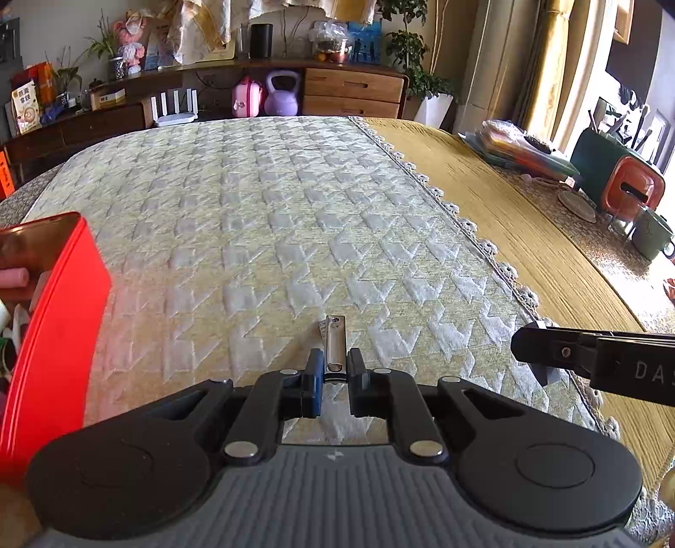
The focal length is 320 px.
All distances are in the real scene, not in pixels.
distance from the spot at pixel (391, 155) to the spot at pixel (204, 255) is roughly thirty centimetres
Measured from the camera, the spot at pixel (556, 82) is one hundred five centimetres away.
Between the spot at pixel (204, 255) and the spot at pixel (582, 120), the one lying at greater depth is the spot at pixel (582, 120).
